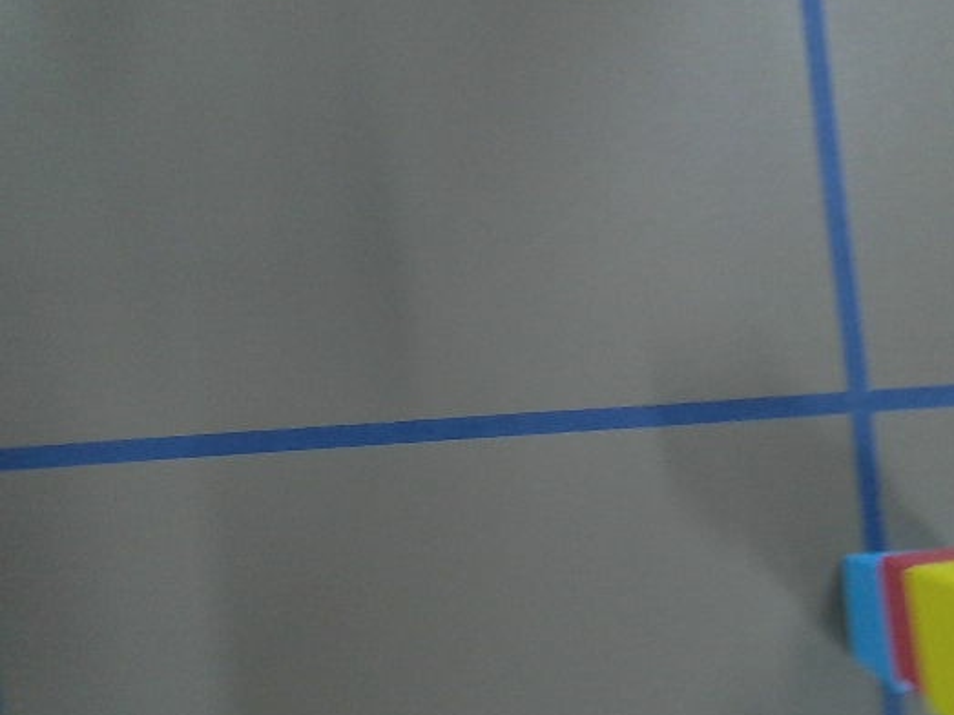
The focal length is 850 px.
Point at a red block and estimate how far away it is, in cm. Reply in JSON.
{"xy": [902, 562], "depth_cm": 31.8}
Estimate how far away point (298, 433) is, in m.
0.377
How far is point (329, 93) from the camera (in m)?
0.377
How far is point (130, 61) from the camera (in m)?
0.375
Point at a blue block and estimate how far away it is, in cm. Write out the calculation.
Location: (869, 630)
Endpoints: (862, 553), (882, 681)
Span in the image = √((882 - 862)² + (681 - 553)²) = 130 px
Real span ≈ 5.3 cm
Distance = focal length · real span / span in the image = 850 · 5.3 / 130 = 34.7 cm
